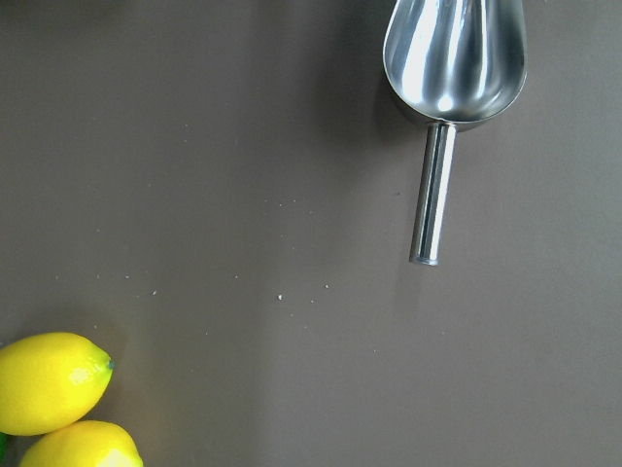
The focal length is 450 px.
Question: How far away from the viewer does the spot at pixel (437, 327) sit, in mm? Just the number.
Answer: 347

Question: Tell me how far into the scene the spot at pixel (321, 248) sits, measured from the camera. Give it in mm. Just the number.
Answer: 347

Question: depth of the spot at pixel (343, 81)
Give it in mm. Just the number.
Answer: 344

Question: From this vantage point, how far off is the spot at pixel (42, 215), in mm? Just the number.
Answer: 350

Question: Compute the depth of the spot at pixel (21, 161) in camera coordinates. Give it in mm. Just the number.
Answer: 349

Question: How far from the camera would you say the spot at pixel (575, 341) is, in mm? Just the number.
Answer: 346

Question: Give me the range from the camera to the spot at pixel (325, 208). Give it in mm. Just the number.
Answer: 346

